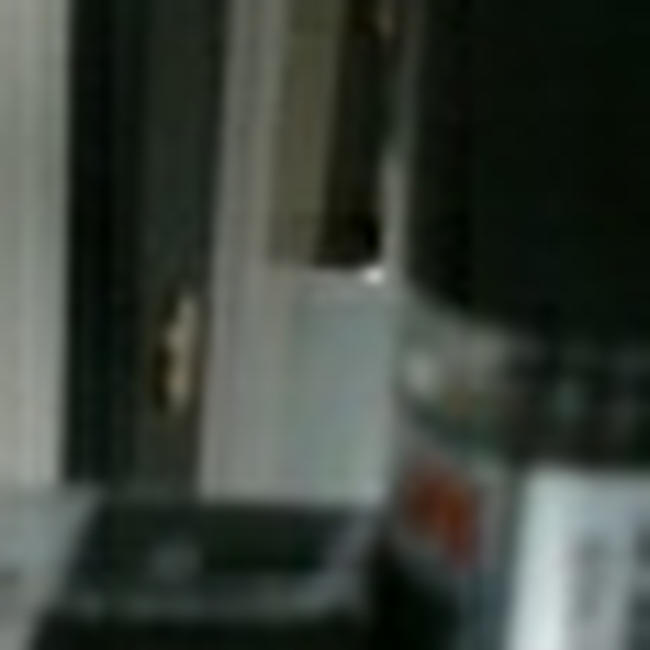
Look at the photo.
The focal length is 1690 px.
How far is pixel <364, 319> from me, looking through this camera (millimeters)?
247 mm
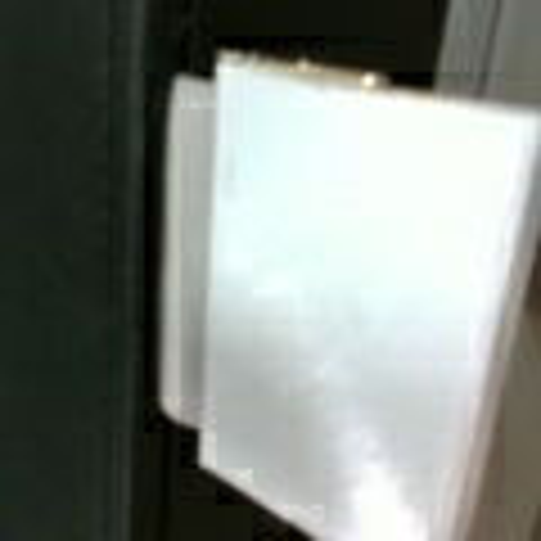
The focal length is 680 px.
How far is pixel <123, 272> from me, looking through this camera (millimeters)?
81 mm
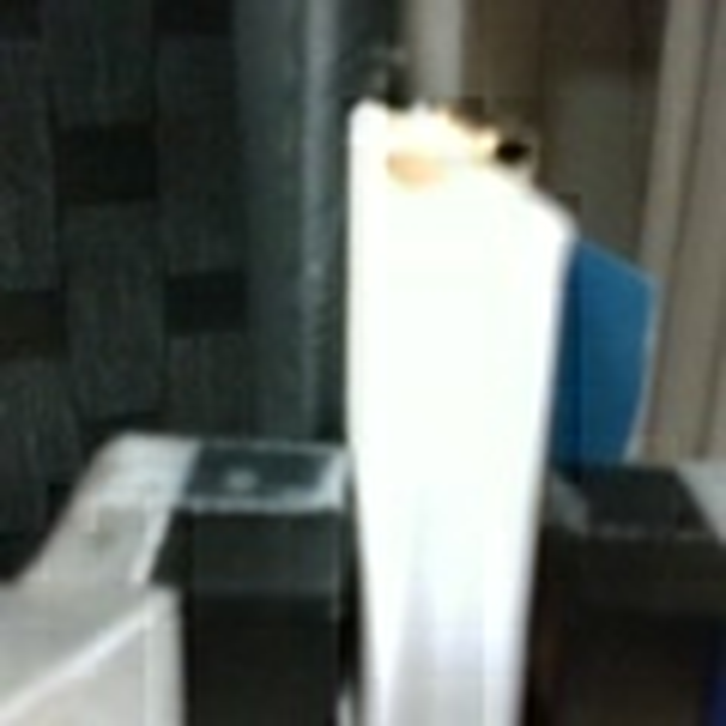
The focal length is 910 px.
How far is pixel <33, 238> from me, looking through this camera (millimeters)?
351 mm
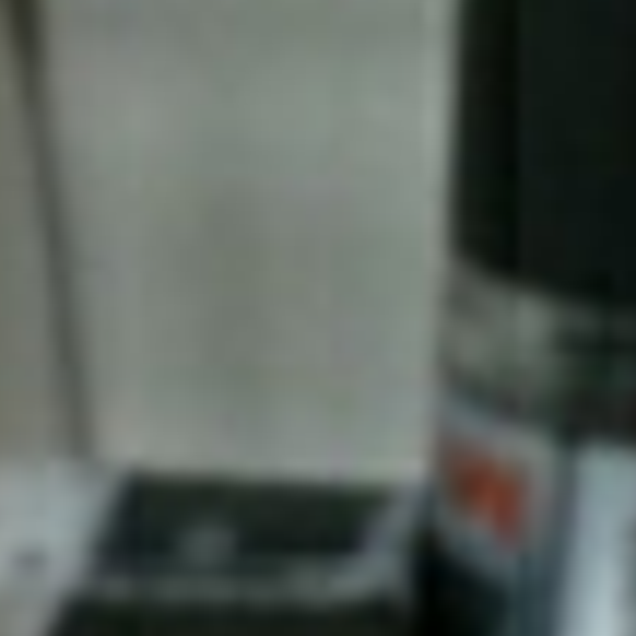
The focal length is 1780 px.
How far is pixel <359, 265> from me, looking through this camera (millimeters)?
101 mm
